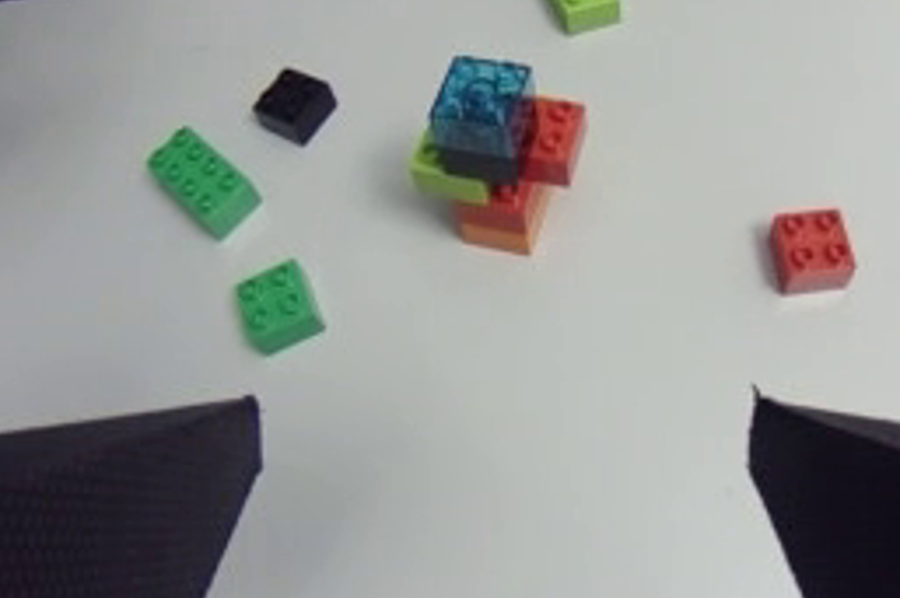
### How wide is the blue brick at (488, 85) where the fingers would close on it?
3.1 centimetres

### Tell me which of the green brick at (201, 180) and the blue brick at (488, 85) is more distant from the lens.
The green brick

